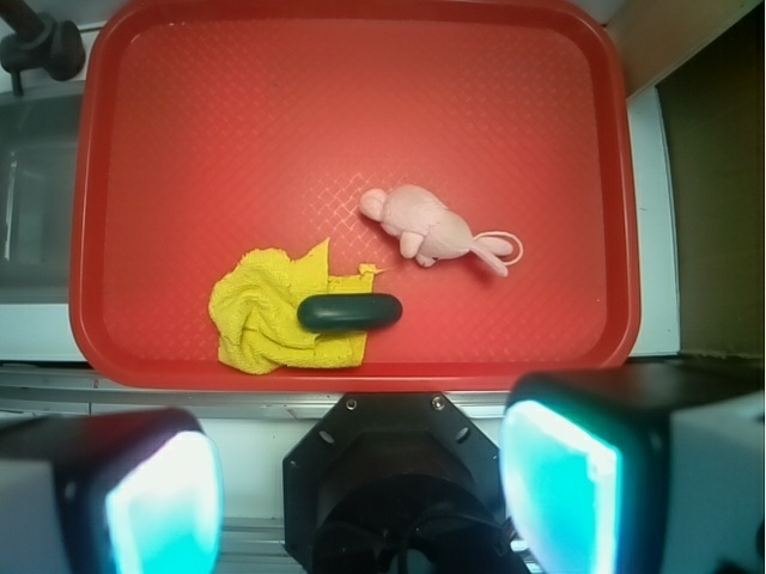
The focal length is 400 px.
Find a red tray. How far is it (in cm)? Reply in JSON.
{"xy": [360, 377], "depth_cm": 26.7}
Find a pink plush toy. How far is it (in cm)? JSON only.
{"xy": [432, 226], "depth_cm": 25.7}
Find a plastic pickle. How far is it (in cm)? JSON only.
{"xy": [348, 312], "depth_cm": 25.1}
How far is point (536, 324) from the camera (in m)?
0.290
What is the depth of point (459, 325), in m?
0.288
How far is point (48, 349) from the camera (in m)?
0.280
